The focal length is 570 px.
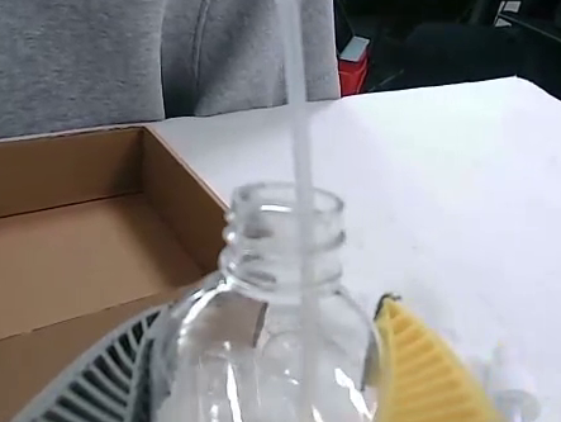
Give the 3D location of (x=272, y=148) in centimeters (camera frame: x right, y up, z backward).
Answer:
(-0.8, 6.5, -60.5)

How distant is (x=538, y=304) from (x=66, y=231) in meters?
0.35

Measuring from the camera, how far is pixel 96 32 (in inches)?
18.80

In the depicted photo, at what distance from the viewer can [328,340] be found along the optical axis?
4.52 inches

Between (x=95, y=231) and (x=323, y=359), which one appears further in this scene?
(x=95, y=231)

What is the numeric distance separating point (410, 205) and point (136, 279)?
0.26 metres

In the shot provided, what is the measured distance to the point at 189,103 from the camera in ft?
2.00

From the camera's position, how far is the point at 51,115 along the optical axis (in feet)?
1.64

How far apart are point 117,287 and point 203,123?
0.27 metres

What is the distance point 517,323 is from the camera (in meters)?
0.39

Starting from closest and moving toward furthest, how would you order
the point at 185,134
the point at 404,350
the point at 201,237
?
the point at 404,350 → the point at 201,237 → the point at 185,134

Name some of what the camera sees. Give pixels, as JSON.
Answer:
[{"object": "clear bottle", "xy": [261, 404]}, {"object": "dip tube", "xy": [302, 151]}]

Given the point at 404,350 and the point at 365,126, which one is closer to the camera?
the point at 404,350

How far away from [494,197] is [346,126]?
19.8 centimetres

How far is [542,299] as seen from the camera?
0.41m

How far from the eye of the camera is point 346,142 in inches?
25.01

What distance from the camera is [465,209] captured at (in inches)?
20.36

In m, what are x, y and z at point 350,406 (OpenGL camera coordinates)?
(0.013, -0.038, -0.110)
